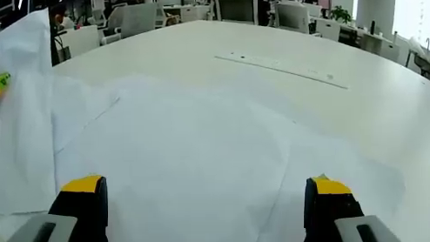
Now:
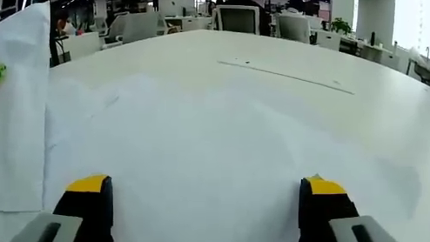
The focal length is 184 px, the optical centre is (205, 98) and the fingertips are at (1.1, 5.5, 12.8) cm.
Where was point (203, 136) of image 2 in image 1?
[200, 135]
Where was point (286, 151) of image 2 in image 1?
[280, 151]
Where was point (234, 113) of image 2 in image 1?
[230, 112]
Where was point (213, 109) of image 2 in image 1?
[210, 107]
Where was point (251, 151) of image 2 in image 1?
[246, 151]
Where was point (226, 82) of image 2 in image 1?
[223, 79]
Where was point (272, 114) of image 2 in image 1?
[266, 112]
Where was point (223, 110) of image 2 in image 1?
[219, 108]
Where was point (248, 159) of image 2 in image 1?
[243, 159]
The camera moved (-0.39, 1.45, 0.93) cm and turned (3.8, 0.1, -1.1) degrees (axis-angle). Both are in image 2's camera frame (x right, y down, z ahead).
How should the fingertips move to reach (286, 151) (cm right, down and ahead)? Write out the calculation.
In image 1: (280, 151)
Lens distortion: noticeable, but triangulation still works here
Corrected for the turn = (280, 151) rotated by (-3.8, -0.1, 1.1) degrees = (280, 166)
Parallax in y = 166 - 151 = 15 px
Pixels from centre = 166 - 98 = 68 px
Depth = (focal length * move down - pixels from centre * move ahead) / parallax = (184 * 1.45 - 68 * 0.93) / 15 = (266.8 - 63.24) / 15 = 203.56 / 15 = 13.6 cm
Right of the camera ~ 6.6 cm
Down from the camera ~ 4.3 cm
From the fingertips = (right, down, depth) - fingertips = (6.6, 4.3, 13.6) - (1.1, 5.5, 12.8) = (5.5, -1.2, 0.8) cm
Would closing now pinch that exact spot? no
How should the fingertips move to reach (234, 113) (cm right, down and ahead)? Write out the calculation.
In image 1: (230, 112)
Lens distortion: small
Corrected for the turn = (230, 112) rotated by (-3.8, -0.1, 1.1) degrees = (229, 125)
Parallax in y = 125 - 113 = 12 px
Pixels from centre = 125 - 98 = 27 px
Depth = (focal length * move down - pixels from centre * move ahead) / parallax = (184 * 1.45 - 27 * 0.93) / 12 = (266.8 - 25.11) / 12 = 241.69 / 12 = 20.1 cm
Right of the camera = (x - centre x) * depth / focal length = (234 - 205) * 20.1 / 184 = 3.2 cm
Down from the camera = (y - centre y) * depth / focal length = (113 - 98) * 20.1 / 184 = 1.6 cm
From the fingertips = (right, down, depth) - fingertips = (3.2, 1.6, 20.1) - (1.1, 5.5, 12.8) = (2.1, -3.9, 7.3) cm
Would closing now pinch that exact spot? no
